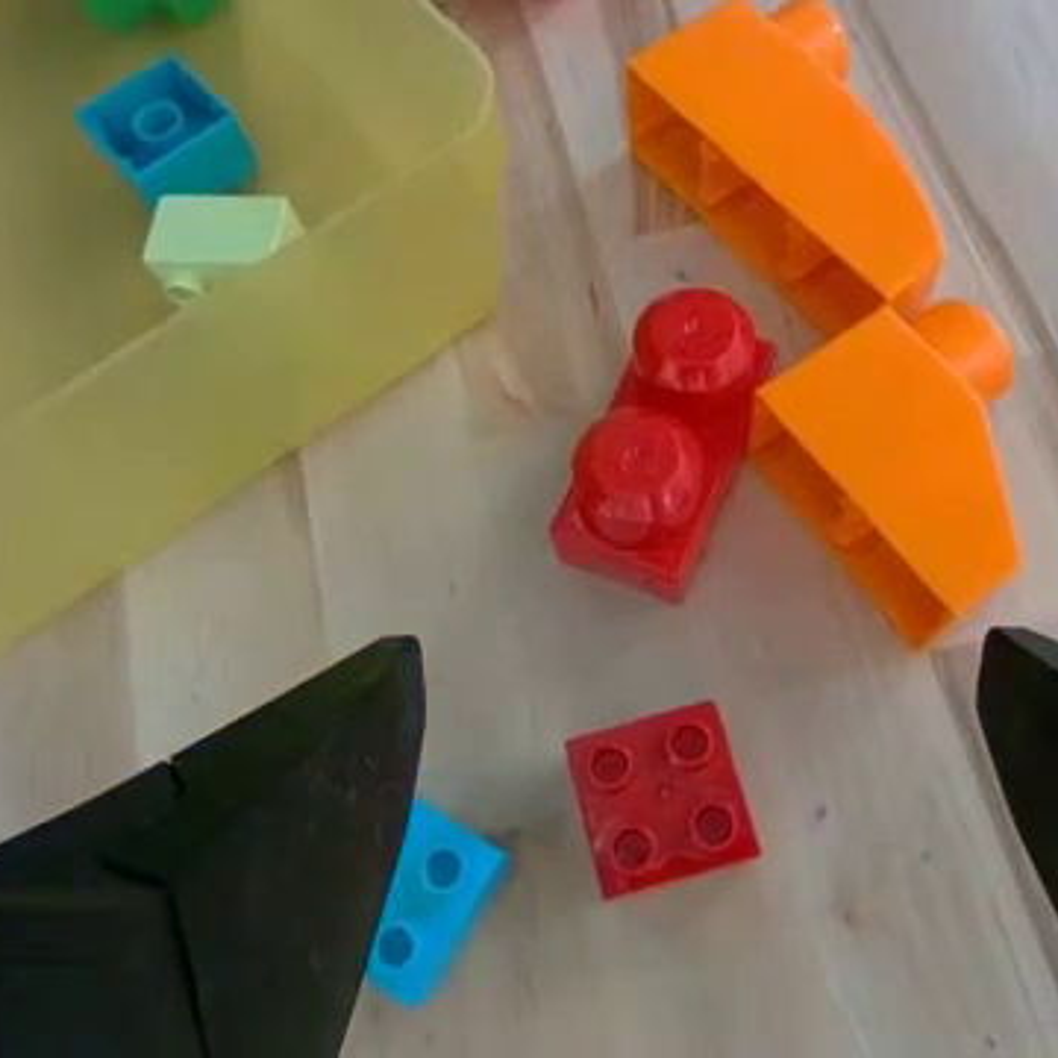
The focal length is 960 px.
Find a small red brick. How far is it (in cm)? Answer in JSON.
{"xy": [665, 794], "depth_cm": 18.6}
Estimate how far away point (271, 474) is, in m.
0.240
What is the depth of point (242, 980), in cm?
6.7
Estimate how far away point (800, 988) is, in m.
0.191
